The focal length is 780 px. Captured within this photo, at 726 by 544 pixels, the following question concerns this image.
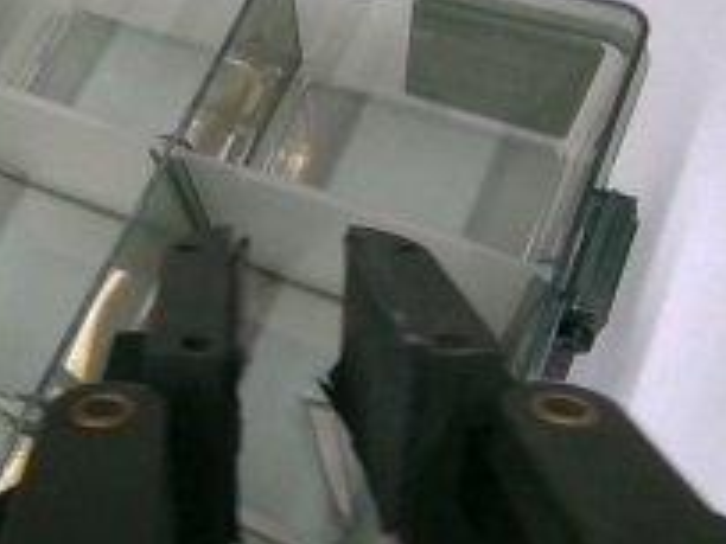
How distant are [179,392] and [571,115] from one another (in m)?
0.114

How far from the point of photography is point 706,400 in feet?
0.497

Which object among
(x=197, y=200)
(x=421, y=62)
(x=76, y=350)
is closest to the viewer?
(x=76, y=350)

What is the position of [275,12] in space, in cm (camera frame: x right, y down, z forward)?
(-1.7, -4.9, 14.7)

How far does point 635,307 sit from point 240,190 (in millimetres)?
81

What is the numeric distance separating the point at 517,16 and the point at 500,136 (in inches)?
1.33

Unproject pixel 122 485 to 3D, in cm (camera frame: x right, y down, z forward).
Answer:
(-1.9, 1.7, 5.8)

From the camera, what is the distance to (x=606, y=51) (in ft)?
0.461

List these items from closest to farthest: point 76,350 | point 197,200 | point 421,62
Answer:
1. point 76,350
2. point 197,200
3. point 421,62

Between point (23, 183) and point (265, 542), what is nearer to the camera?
point (265, 542)

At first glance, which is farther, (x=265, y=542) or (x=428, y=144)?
(x=428, y=144)

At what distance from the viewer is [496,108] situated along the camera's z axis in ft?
0.543

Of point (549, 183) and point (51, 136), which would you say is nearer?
point (51, 136)

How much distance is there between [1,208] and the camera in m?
0.166

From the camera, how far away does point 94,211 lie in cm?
16.6

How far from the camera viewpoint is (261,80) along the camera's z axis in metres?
0.154

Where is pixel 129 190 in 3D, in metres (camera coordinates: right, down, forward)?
(-0.046, -0.016, 0.149)

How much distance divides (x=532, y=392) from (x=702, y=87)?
124 mm

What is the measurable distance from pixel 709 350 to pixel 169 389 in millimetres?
117

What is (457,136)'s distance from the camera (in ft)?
0.563

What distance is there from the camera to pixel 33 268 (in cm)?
16.1

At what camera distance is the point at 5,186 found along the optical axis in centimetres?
16.8
